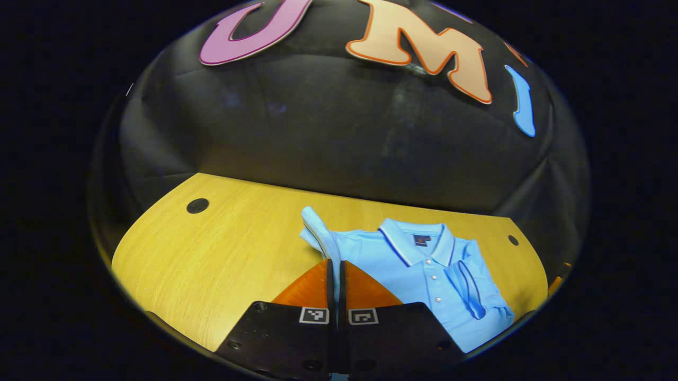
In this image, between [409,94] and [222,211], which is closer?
[409,94]

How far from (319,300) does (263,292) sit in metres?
0.120

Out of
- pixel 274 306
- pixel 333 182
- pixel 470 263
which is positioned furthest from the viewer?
pixel 333 182

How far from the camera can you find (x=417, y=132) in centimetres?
26.8

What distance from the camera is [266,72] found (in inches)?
7.85

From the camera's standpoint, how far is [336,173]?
32.8 cm

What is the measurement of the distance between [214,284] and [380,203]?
0.350m

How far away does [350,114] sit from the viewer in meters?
0.256

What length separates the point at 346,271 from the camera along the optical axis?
0.389 ft

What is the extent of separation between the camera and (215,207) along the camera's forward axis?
0.259 metres

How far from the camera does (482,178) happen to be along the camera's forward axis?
1.024 ft

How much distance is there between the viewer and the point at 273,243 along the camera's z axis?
0.222 meters

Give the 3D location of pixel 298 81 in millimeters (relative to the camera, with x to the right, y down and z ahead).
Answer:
(-67, -209, 217)

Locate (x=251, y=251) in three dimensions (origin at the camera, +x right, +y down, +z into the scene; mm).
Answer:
(-122, 92, 200)

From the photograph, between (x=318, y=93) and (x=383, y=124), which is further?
(x=383, y=124)

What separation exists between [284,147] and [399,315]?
1.035ft

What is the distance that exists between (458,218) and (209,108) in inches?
25.11

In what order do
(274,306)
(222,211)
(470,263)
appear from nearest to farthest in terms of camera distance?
(274,306) < (470,263) < (222,211)

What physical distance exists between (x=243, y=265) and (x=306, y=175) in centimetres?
22.2

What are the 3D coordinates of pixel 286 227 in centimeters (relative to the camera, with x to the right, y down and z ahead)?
(-8.4, 6.3, 25.6)

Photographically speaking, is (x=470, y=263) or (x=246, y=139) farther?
(x=246, y=139)

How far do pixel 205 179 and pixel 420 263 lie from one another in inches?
19.53

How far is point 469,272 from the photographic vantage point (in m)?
0.168
